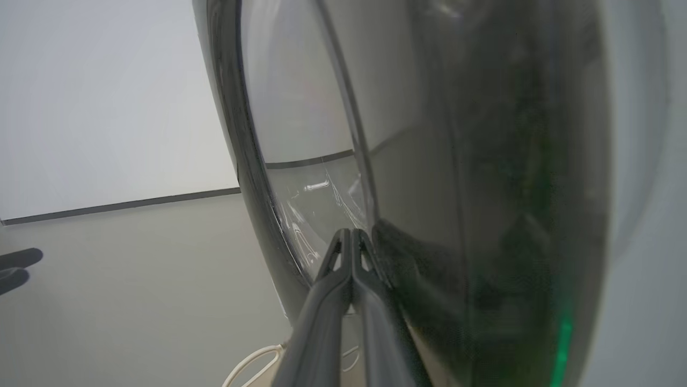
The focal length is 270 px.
In terms of distance from the camera, does pixel [117, 362] exceed pixel [201, 281]?
nope

what depth is pixel [144, 339] at
(Unit: cm) Just the number.
60.3

Is pixel [185, 299] less than 40 cm away from where the picture was taken?
nope

What distance is pixel [212, 317] from the camera at? (Unit: cm) Just the number.
64.6

